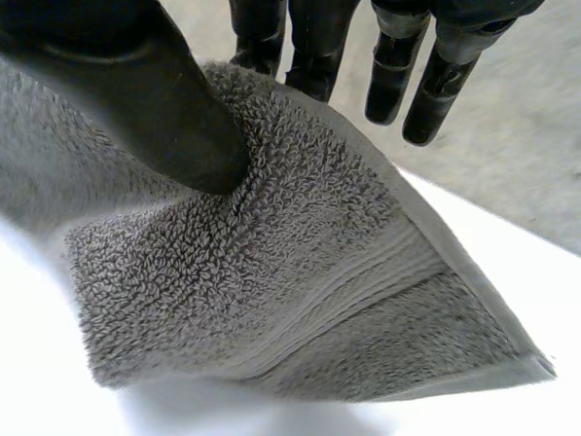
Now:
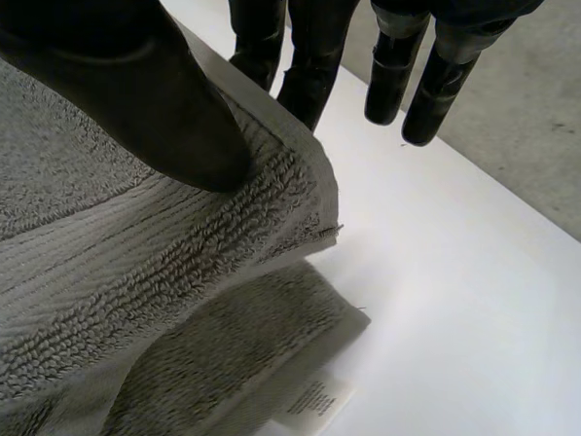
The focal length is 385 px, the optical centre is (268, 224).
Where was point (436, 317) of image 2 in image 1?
[531, 392]
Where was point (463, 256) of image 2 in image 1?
[531, 319]
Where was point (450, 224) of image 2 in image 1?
[505, 287]
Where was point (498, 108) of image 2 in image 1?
[517, 166]
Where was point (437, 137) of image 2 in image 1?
[462, 199]
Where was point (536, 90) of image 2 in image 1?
[550, 147]
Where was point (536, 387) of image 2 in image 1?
out of view
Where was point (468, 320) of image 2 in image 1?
[563, 390]
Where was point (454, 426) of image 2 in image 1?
out of view
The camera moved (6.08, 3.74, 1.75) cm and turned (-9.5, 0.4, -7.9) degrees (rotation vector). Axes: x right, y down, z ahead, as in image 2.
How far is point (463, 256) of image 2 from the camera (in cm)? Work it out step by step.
Same point in image 1: (531, 319)
Lens distortion: small
Corrected for the turn = (531, 319) rotated by (9.5, -0.4, 7.9) degrees = (508, 287)
Parallax in x = 508 − 463 = 45 px
Pixels from centre = 508 − 268 = 240 px
Depth = (focal length × move right − pixels from centre × move ahead) / parallax = (385 × 6.08 − 240 × 1.75) / 45 = (2340.8 − 420) / 45 = 1920.8 / 45 = 42.7 cm
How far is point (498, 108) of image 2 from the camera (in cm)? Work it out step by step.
Same point in image 1: (517, 166)
Lens distortion: small
Corrected for the turn = (517, 166) rotated by (9.5, -0.4, 7.9) degrees = (531, 135)
Parallax in x = 531 − 498 = 33 px
Pixels from centre = 531 − 268 = 263 px
Depth = (focal length × move right − pixels from centre × move ahead) / parallax = (385 × 6.08 − 263 × 1.75) / 33 = (2340.8 − 460.25) / 33 = 1880.55 / 33 = 57.0 cm
